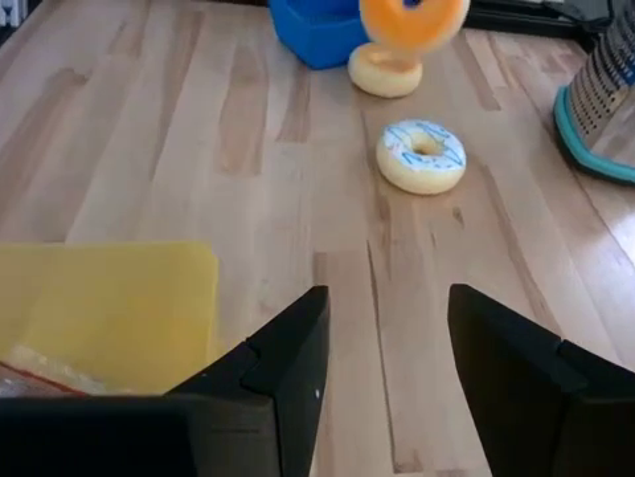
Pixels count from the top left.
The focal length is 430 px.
With fake shallow focus locked on the nearest part of the scene, which of the orange-glazed donut seen at (410, 28) or the plain yellow doughnut seen at (384, 73) would look crisper?
the orange-glazed donut
Within the frame, could more equal-width items be lined up side by side to the right of the yellow tray seen at (105, 305) than to its left?
yes
